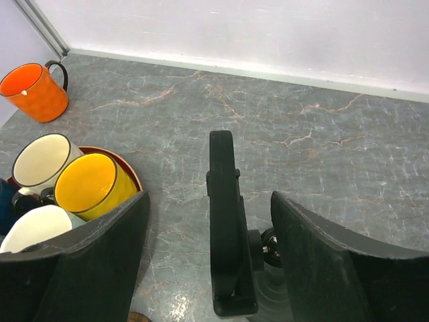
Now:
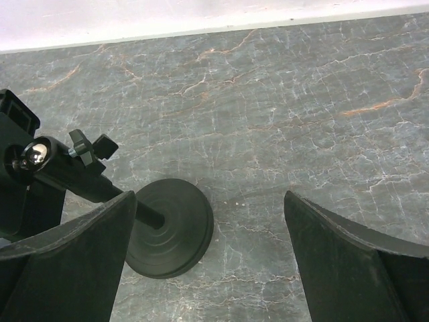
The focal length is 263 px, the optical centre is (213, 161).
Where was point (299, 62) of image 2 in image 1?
[409, 140]
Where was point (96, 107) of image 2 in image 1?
[195, 137]
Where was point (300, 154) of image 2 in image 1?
[413, 236]
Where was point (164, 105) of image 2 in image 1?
[269, 152]
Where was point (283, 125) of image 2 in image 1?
[394, 202]
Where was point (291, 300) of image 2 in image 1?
out of view
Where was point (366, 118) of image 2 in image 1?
out of view
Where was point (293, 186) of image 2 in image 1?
hidden
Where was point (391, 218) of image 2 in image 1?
out of view
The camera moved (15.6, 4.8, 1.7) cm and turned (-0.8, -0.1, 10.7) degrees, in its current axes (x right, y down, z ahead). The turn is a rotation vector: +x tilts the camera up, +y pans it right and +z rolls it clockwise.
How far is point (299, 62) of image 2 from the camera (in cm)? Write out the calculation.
Match in image 1: (409, 140)
Lens distortion: small
Without the rotation = (409, 140) rotated by (0.8, 0.1, -10.7) degrees = (402, 100)
Disparity in x = 402 - 299 = 103 px
Pixels from centre = 402 - 213 = 189 px
Depth = (focal length * move right - pixels from centre * move ahead) / disparity = (263 * 15.6 - 189 * 1.7) / 103 = (4102.8 - 321.3) / 103 = 3781.5 / 103 = 36.7 cm
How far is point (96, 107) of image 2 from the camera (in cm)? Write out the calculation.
Match in image 1: (195, 137)
Lens distortion: small
Without the rotation = (195, 137) rotated by (0.8, 0.1, -10.7) degrees = (191, 137)
Disparity in x = 191 - 96 = 95 px
Pixels from centre = 191 - 213 = -22 px
Depth = (focal length * move right - pixels from centre * move ahead) / disparity = (263 * 15.6 - (-22) * 1.7) / 95 = (4102.8 - (-37.4)) / 95 = 4140.2 / 95 = 43.6 cm
